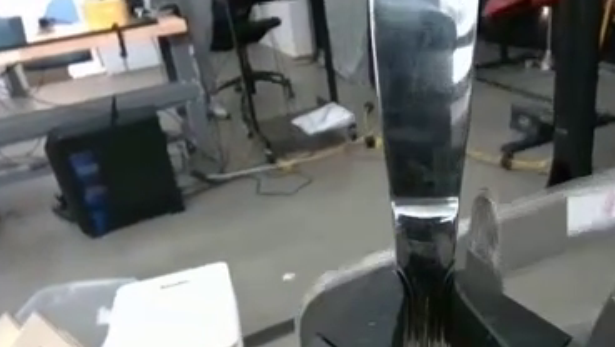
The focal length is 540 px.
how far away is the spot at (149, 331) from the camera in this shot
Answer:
132.6 centimeters
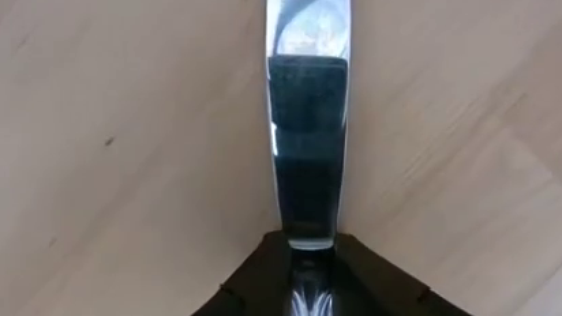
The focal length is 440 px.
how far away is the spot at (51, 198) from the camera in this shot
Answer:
9.7 centimeters
